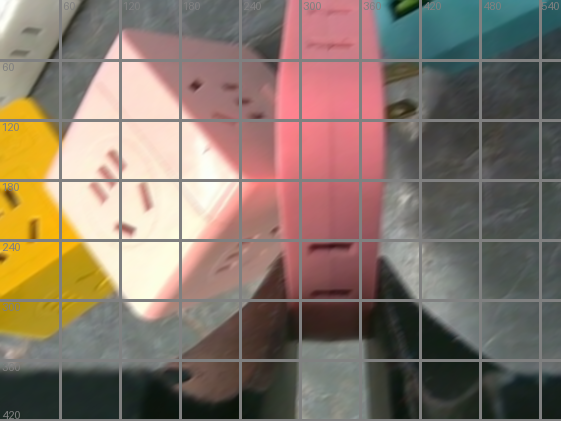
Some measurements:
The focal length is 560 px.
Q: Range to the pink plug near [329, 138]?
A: 0.09 m.
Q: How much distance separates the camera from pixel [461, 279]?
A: 0.17 m.
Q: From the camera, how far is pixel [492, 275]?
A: 0.16 m.
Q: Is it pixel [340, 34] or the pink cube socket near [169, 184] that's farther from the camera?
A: The pink cube socket near [169, 184].
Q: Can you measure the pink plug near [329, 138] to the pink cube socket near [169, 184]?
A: 0.07 m.
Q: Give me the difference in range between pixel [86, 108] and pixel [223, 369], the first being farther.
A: 0.09 m.
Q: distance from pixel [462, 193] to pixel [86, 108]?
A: 0.11 m.
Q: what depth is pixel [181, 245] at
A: 0.15 m.
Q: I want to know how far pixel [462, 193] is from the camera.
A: 0.16 m.
